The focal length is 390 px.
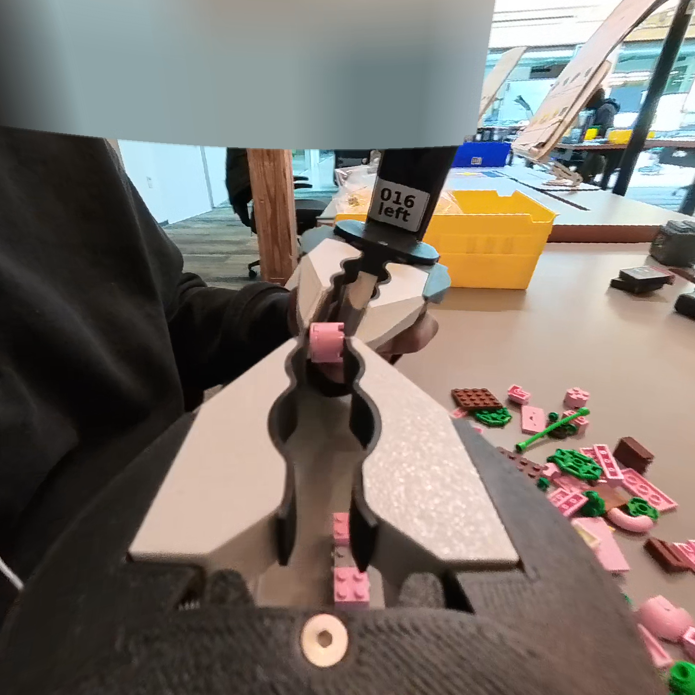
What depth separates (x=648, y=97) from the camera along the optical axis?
4.521 feet

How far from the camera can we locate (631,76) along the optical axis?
4823 millimetres

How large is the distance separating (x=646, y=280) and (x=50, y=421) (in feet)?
2.147

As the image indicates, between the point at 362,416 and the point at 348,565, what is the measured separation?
0.416 ft

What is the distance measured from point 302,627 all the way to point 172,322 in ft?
1.233

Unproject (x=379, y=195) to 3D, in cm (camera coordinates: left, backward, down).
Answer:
(-2.1, -27.8, -10.3)

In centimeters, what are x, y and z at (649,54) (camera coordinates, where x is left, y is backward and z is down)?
(-344.8, -491.1, -332.7)

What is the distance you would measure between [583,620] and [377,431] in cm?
4.9

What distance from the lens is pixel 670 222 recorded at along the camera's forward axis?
66.7cm

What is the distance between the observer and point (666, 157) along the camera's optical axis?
8.788 ft

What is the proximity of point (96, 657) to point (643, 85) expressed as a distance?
6.659 m

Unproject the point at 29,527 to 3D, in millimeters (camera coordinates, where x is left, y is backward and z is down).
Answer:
(167, -186, 95)

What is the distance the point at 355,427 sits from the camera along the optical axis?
4.37 inches

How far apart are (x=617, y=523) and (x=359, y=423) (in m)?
0.210

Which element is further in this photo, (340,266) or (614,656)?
(340,266)

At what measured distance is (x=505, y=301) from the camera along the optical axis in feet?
1.744

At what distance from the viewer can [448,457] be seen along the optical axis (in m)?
0.083

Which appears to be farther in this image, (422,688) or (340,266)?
(340,266)

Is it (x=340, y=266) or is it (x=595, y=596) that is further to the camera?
(x=340, y=266)

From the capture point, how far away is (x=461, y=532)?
6.6 centimetres

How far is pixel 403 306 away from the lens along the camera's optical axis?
0.621 ft
